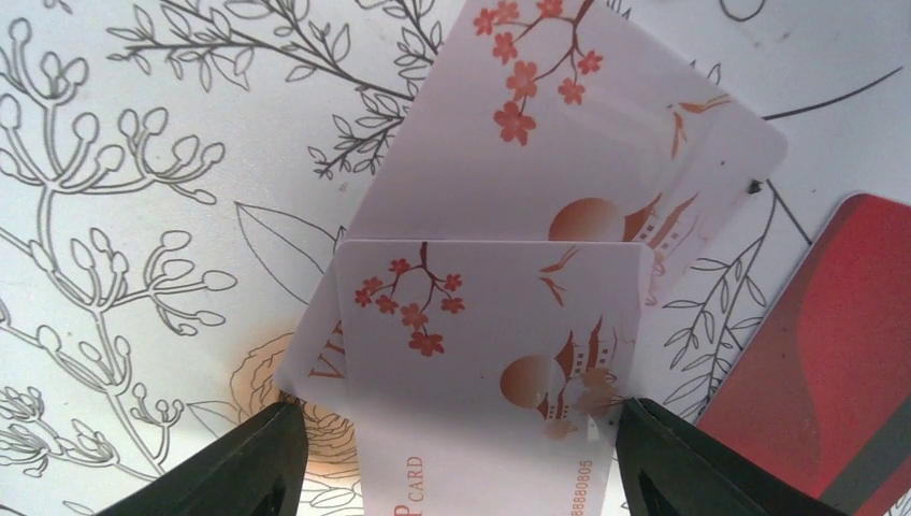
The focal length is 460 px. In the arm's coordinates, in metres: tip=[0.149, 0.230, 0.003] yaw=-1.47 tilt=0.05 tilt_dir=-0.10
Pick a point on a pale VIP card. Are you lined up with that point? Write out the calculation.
Pale VIP card: at (491, 325)
Spot straight below the gripper: (466, 426)
Error right in the image: about 0.005 m
Error up in the image: about 0.025 m
Image right, in the arm's axes = (cos(yaw), sin(yaw)) = (cos(-1.47), sin(-1.47)) = (0.101, -0.995)
Image up, in the arm's axes = (-sin(yaw), cos(yaw)) = (0.995, 0.101)
Move = error right * image right + error up * image up = 0.005 * (0.101, -0.995) + 0.025 * (0.995, 0.101) = (0.025, -0.002) m
Goal = tip + move = (0.149, 0.230) + (0.025, -0.002) = (0.174, 0.228) m
Distance to move = sqrt(0.025^2 + (-0.002)^2) = 0.025 m
Lined up (within 0.02 m)? 0.025 >= 0.02, so no
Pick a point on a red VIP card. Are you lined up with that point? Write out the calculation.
Red VIP card: at (808, 411)
Spot straight below the gripper: (466, 426)
Error right in the image: about 0.070 m
Error up in the image: about 0.003 m
Image right, in the arm's axes = (cos(yaw), sin(yaw)) = (cos(-1.47), sin(-1.47)) = (0.101, -0.995)
Image up, in the arm's axes = (-sin(yaw), cos(yaw)) = (0.995, 0.101)
Move = error right * image right + error up * image up = 0.070 * (0.101, -0.995) + 0.003 * (0.995, 0.101) = (0.010, -0.069) m
Goal = tip + move = (0.149, 0.230) + (0.010, -0.069) = (0.159, 0.161) m
Distance to move = sqrt(0.010^2 + (-0.069)^2) = 0.070 m
Lined up (within 0.02 m)? 0.070 >= 0.02, so no
